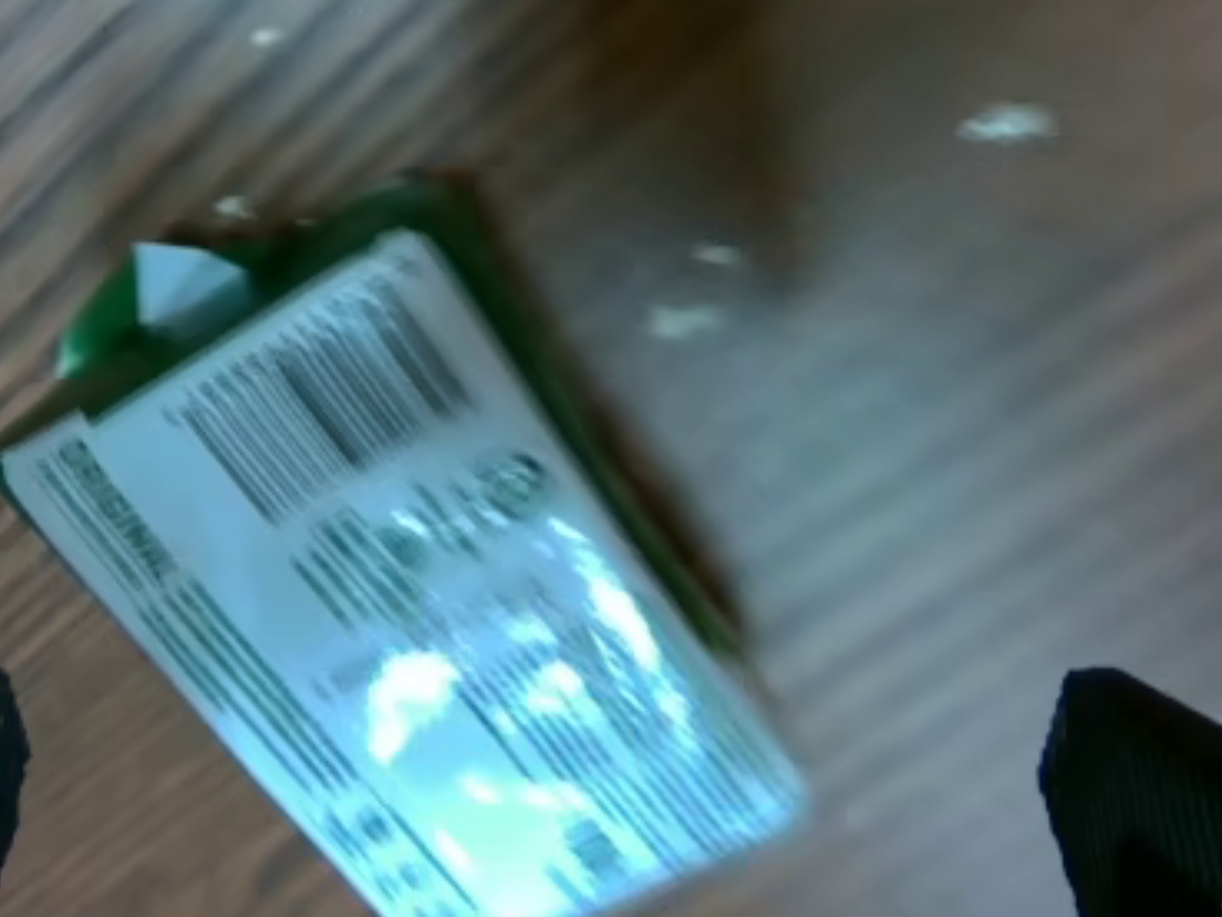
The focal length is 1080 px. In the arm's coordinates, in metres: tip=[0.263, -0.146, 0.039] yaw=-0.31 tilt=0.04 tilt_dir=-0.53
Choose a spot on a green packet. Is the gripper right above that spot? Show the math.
Green packet: pixel (310, 473)
Where the gripper would land: (510, 585)
Error right in the picture: about -0.020 m
Error up in the picture: about 0.014 m
Picture right, in the arm's axes = (cos(yaw), sin(yaw)) = (cos(-0.31), sin(-0.31)) = (0.952, -0.305)
Picture up, in the arm's axes = (-sin(yaw), cos(yaw)) = (0.305, 0.952)
Move = error right * picture right + error up * picture up = -0.020 * (0.952, -0.305) + 0.014 * (0.305, 0.952) = (-0.015, 0.019) m
Target = tip + move = (0.263, -0.146) + (-0.015, 0.019) = (0.248, -0.127) m
Distance to move = sqrt((-0.015)^2 + 0.019^2) = 0.024 m
Lined up (within 0.02 m)? 0.024 >= 0.02, so no
